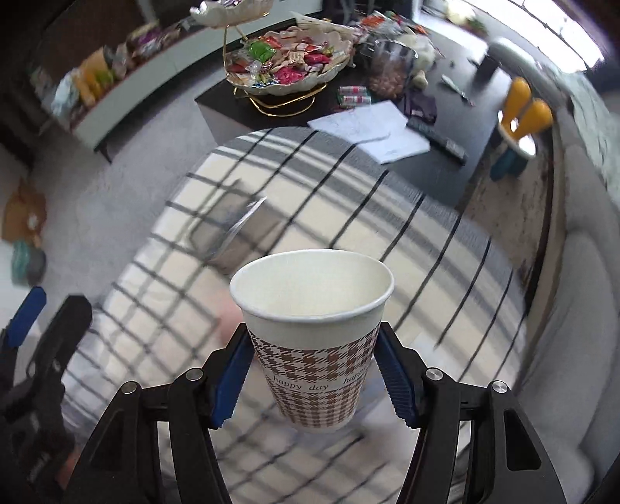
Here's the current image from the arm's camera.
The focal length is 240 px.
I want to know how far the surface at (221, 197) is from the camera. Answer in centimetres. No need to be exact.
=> 30
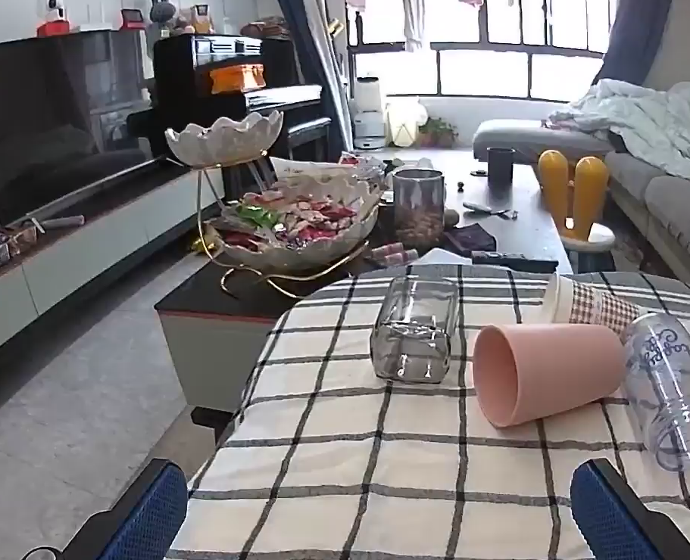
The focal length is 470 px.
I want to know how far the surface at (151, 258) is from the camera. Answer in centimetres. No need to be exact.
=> 217
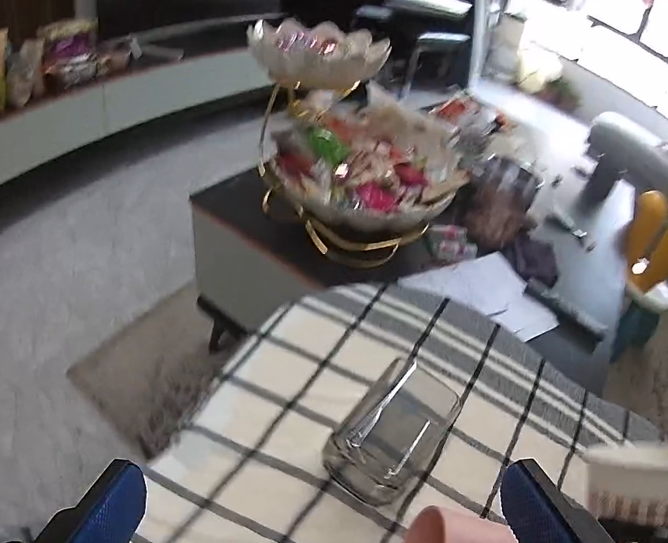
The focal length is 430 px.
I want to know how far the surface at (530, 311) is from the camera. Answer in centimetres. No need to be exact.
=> 61
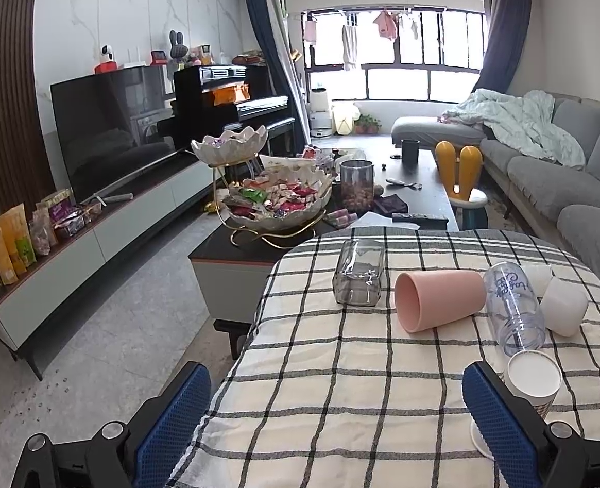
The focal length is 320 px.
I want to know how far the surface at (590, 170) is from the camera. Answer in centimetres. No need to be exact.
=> 127
